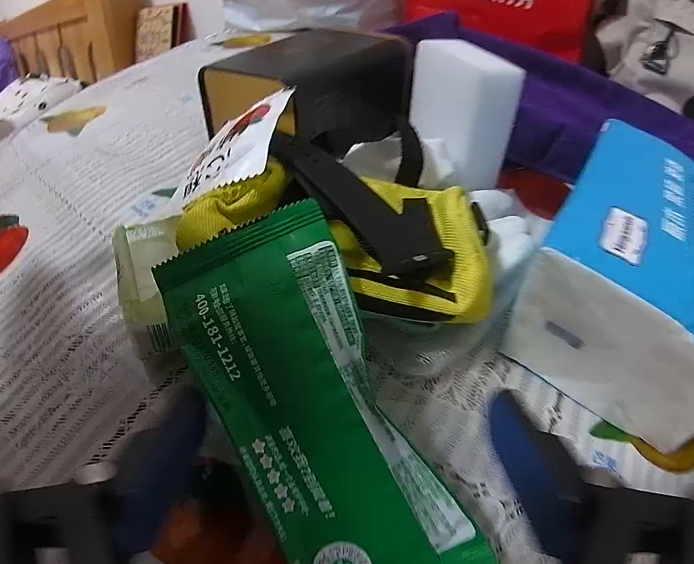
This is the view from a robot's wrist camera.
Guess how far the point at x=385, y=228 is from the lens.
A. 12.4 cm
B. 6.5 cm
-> A.
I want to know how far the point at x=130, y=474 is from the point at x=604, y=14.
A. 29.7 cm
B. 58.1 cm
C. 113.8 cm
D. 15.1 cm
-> B.
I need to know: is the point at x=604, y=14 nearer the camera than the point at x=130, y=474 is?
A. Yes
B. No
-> B.
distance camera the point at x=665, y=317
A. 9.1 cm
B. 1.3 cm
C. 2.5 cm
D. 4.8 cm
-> A.
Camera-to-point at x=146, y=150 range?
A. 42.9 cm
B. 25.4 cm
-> B.
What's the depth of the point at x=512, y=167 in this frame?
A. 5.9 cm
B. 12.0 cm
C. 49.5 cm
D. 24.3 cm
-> D.
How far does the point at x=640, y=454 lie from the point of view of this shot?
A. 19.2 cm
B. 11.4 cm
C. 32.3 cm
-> B.
